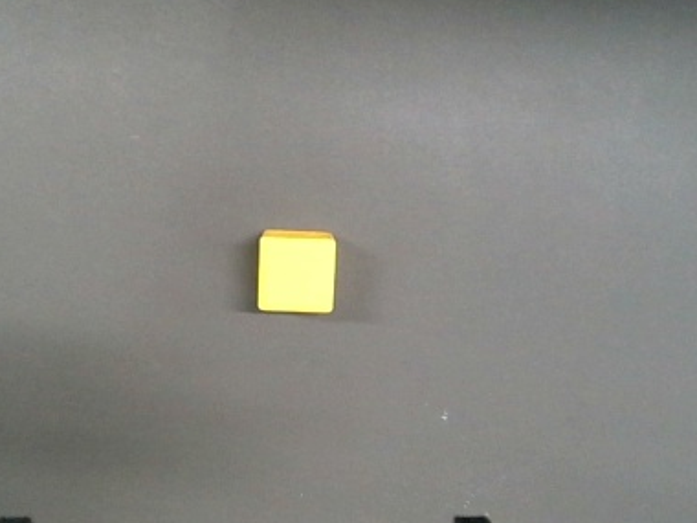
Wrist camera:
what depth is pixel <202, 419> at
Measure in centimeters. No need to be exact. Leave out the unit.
53
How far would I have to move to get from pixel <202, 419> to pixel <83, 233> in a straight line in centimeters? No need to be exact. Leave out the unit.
17
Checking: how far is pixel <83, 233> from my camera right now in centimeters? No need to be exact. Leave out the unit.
51
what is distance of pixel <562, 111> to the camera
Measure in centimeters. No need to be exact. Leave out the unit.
53
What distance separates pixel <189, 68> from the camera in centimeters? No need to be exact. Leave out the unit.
50
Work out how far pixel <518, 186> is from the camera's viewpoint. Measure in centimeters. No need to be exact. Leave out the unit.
53
